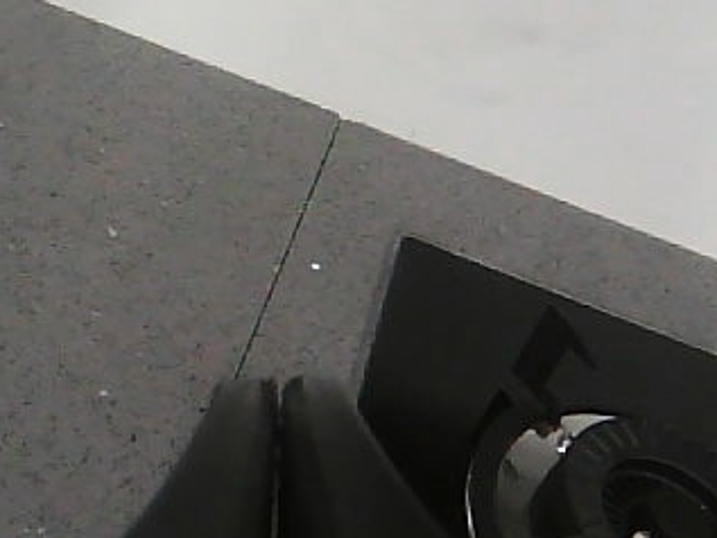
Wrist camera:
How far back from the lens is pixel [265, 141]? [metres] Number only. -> 0.677
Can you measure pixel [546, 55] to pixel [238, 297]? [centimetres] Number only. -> 24.2
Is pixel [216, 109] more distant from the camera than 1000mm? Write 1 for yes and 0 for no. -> 0
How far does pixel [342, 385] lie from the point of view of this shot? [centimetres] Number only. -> 55.1
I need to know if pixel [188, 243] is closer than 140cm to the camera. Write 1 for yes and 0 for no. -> 1
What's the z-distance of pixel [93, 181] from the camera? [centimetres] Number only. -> 60.2
